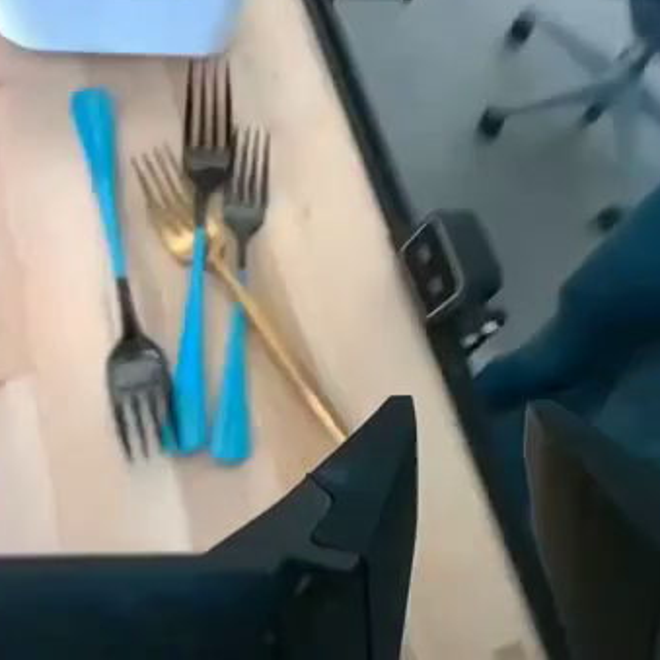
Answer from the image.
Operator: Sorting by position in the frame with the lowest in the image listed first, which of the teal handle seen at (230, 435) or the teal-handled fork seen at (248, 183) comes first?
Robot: the teal handle
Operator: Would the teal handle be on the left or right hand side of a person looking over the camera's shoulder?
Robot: left
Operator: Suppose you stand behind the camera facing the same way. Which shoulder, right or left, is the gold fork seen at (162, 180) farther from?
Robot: right
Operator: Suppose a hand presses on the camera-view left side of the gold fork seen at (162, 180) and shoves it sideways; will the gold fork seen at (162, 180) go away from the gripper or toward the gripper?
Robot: toward the gripper
